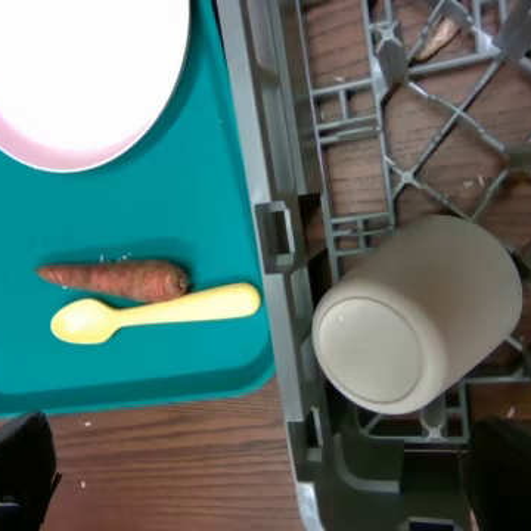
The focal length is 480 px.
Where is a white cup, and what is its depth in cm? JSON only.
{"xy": [418, 311], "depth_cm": 16.7}
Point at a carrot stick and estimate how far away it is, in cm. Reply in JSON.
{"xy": [149, 280], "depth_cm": 30.4}
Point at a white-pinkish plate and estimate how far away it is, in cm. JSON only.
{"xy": [64, 67], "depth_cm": 31.9}
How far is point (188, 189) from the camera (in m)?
0.311
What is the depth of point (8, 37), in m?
0.326
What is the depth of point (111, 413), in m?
0.372
